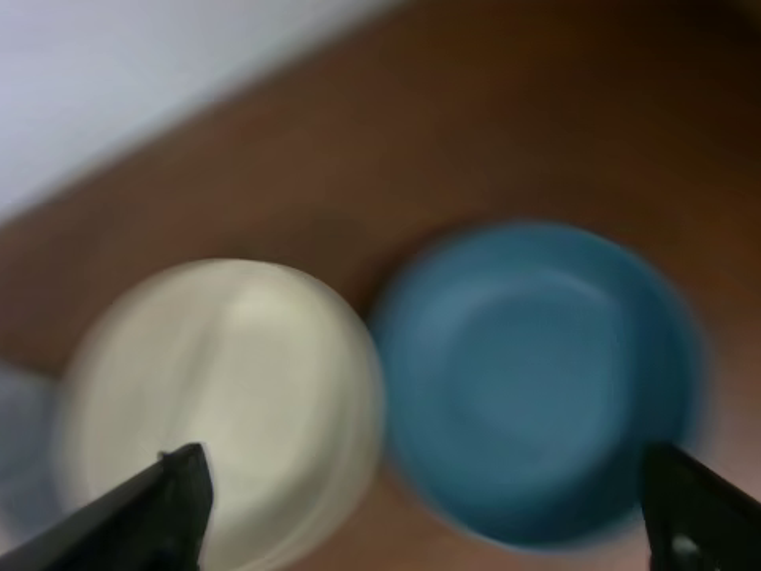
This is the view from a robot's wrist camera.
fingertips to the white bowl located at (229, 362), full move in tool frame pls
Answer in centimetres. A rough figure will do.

left 14, down 14, forward 25

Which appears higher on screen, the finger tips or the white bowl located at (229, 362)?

the white bowl located at (229, 362)

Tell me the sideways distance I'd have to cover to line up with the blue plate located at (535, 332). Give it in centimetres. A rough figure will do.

right 9

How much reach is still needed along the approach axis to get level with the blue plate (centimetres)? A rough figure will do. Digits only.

25

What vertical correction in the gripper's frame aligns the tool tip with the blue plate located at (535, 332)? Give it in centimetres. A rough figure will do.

down 11

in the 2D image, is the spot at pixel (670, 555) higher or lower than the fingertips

lower

